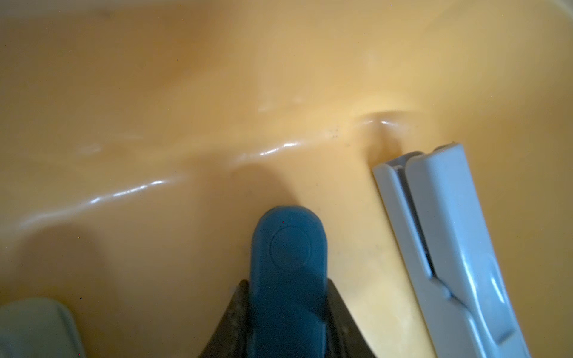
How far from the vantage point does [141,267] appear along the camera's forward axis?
0.281 ft

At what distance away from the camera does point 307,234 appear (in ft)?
0.254

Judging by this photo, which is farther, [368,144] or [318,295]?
[368,144]

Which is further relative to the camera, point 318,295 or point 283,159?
point 283,159

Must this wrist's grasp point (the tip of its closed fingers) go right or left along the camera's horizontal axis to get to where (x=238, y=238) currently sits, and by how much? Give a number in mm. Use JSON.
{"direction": "left", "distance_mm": 22}

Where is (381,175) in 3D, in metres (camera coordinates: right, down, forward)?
(0.051, 0.000, 0.107)

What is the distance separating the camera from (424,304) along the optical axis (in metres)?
0.109

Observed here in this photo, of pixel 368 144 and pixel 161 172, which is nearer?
pixel 161 172

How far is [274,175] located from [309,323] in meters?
0.059

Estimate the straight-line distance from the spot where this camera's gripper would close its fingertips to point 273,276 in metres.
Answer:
0.026

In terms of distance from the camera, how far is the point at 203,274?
3.57 inches

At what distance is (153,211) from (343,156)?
9.4 centimetres

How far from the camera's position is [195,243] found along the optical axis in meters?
0.091

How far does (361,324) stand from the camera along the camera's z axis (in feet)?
0.344

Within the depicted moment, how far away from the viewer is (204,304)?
90 millimetres

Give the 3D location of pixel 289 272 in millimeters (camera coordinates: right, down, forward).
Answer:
(2, 34, 75)

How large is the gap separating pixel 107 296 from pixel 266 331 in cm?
6.7

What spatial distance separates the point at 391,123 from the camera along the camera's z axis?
0.363 ft

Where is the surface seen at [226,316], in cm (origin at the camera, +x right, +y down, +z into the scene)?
(-2.1, 4.7, 7.1)

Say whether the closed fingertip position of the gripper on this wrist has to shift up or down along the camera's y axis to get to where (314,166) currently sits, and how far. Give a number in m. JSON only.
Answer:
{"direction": "up", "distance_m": 0.055}

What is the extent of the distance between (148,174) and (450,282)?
0.471ft

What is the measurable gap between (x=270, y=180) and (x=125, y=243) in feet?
0.219

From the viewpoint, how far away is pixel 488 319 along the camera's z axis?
84mm

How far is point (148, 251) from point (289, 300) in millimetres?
63

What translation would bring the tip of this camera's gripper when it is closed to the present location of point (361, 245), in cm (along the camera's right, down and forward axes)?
(4.1, -1.4, 1.4)
